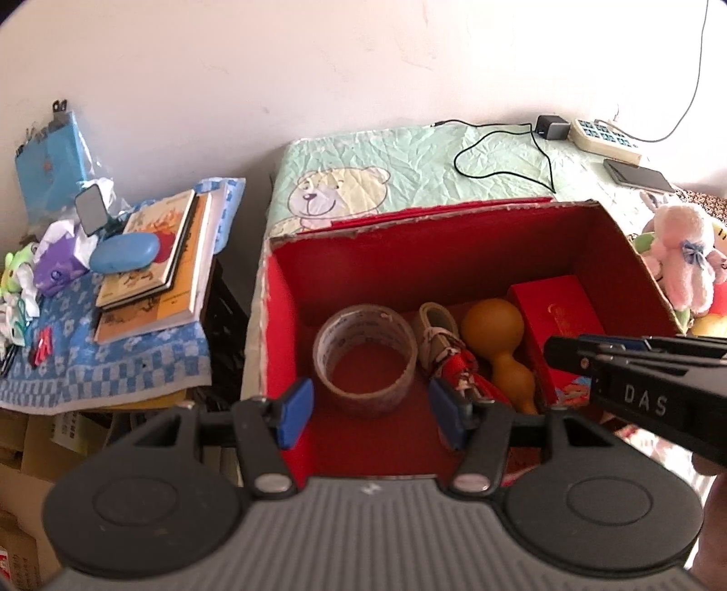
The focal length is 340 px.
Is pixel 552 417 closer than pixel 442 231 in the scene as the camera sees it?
Yes

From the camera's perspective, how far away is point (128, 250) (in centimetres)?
38.4

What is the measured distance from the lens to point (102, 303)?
37.7 centimetres

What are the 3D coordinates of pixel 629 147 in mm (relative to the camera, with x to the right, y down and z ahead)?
(531, -321, 503)

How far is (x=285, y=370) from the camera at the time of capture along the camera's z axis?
0.753 feet

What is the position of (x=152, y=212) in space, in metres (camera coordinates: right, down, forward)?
(-0.386, -0.155, 0.479)

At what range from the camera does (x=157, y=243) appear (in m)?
0.41

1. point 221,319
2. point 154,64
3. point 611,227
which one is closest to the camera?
point 611,227

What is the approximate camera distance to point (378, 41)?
0.46 m

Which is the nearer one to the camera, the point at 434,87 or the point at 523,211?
the point at 523,211

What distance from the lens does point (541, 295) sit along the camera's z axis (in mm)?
302

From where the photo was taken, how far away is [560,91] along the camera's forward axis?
1.738 feet

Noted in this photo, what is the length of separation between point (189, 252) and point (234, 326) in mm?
306

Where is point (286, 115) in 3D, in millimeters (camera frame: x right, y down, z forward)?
(-167, -350, 553)

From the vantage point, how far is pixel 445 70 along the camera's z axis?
19.90 inches

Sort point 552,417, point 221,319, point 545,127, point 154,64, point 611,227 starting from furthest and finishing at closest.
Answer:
1. point 221,319
2. point 545,127
3. point 154,64
4. point 611,227
5. point 552,417

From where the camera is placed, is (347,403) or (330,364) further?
(330,364)

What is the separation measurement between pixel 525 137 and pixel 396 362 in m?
0.53

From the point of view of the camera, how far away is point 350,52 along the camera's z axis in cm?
46.7

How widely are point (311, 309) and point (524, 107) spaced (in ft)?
1.98

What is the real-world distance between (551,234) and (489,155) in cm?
31.6

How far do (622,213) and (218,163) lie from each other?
0.77 metres

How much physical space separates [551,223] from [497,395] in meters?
0.16
